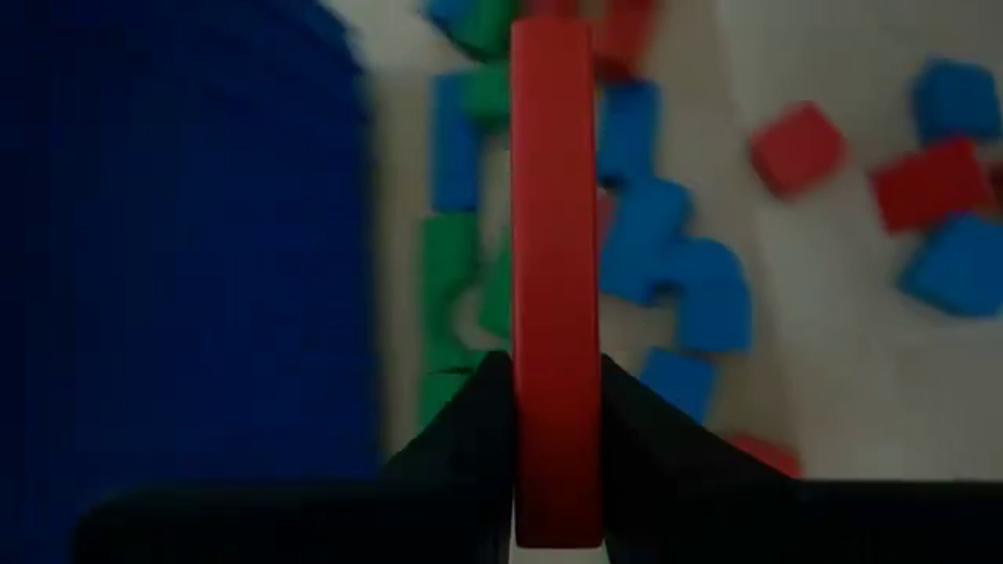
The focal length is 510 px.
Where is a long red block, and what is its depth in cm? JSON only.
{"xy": [555, 310], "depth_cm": 8.4}
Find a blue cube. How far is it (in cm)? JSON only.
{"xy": [956, 101], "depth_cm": 20.7}
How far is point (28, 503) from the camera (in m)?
0.142
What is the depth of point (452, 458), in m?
0.062
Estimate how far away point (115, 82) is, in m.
0.183
